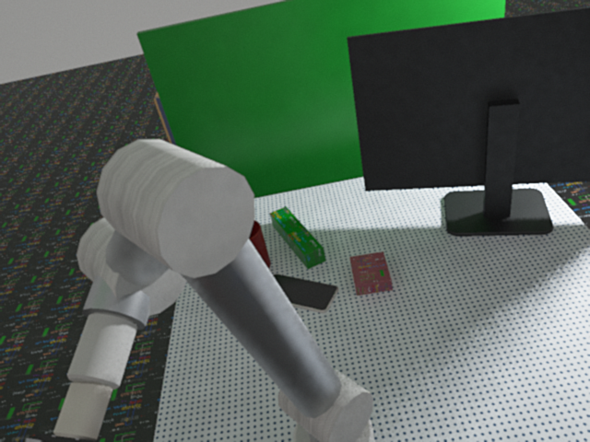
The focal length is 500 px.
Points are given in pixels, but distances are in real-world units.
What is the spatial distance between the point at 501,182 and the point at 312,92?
0.56 meters

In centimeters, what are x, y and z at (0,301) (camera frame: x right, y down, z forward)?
(-131.3, 35.9, 223.7)

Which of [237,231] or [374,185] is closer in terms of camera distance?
[237,231]

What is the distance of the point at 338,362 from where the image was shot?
897 mm

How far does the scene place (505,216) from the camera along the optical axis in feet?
3.66

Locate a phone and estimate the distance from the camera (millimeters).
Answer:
[307,293], 1039 millimeters

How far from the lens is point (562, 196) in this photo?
211.5 centimetres

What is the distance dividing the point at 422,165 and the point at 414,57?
0.796 ft

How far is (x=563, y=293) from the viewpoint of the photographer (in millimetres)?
930

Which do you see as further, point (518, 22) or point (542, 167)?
point (542, 167)

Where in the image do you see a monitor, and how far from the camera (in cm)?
[477,114], 101.2 cm

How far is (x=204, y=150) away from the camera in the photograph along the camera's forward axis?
4.699 feet

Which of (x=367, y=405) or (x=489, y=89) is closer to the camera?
(x=367, y=405)

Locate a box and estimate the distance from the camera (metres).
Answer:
(371, 273), 1.020 metres

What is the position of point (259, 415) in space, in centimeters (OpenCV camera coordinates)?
(-5.9, 32.6, 83.9)

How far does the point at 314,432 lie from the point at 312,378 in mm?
118

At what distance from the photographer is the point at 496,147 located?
1.02 meters

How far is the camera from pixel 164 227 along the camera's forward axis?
36.3cm

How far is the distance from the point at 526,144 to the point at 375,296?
44.1cm

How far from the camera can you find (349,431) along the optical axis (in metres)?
0.68
